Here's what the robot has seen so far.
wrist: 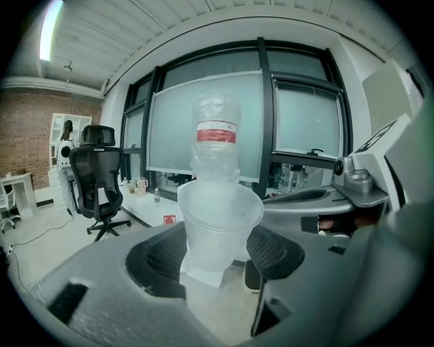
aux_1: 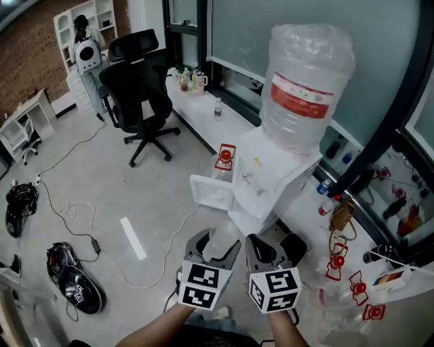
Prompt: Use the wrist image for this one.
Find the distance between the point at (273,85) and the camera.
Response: Approximately 0.75 metres

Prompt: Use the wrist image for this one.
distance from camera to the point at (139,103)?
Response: Approximately 1.32 metres

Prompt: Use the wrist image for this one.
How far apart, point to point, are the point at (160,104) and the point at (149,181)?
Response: Approximately 1.23 metres

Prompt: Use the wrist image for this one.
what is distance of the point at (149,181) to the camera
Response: Approximately 1.49 metres

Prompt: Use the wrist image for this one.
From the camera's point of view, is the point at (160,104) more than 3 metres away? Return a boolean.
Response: False

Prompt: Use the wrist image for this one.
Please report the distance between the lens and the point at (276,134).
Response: Approximately 0.83 metres

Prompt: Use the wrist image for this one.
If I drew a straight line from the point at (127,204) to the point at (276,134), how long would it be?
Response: Approximately 2.21 metres

